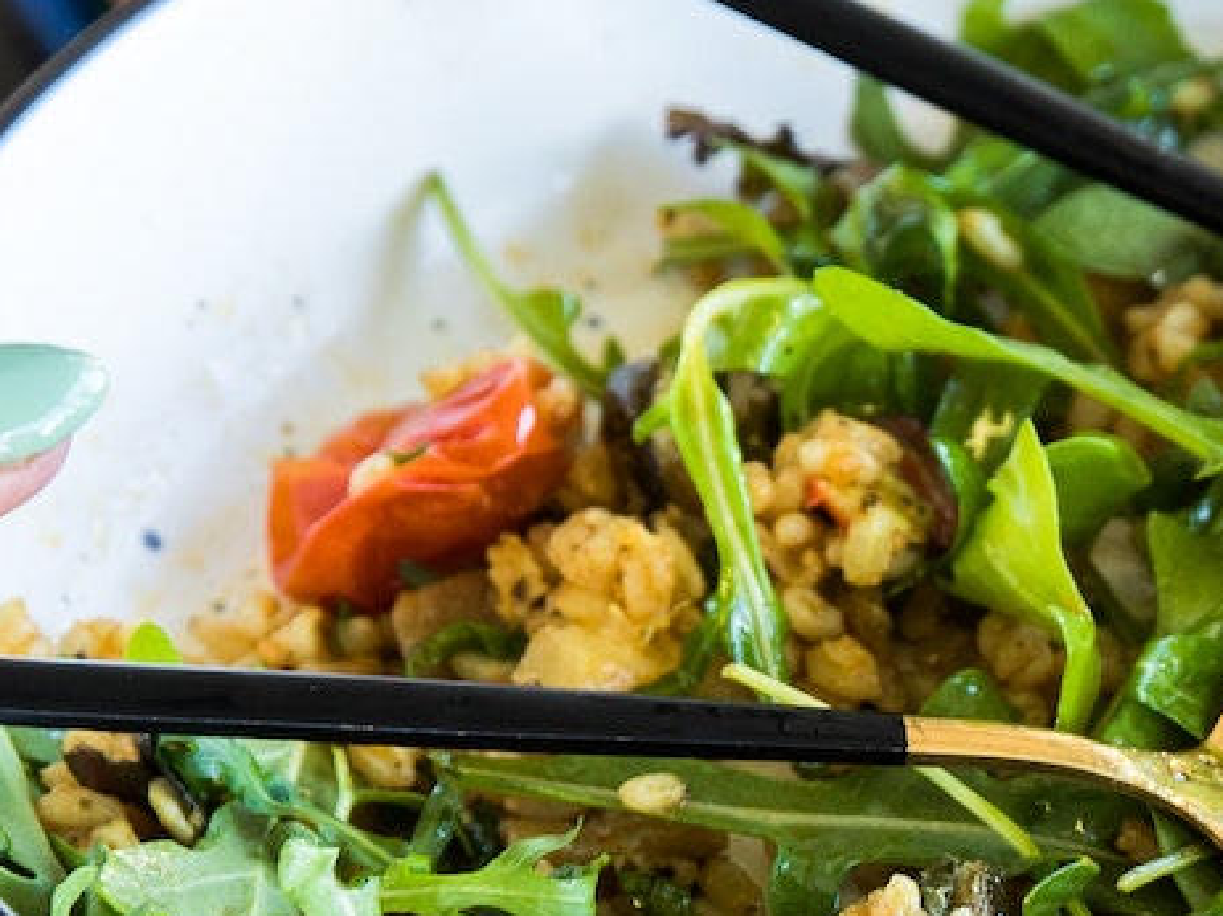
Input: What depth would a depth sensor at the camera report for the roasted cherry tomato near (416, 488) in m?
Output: 0.500
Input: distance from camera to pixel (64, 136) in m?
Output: 0.495
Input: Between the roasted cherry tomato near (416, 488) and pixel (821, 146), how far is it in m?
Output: 0.067
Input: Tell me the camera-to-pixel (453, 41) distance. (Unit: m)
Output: 0.528
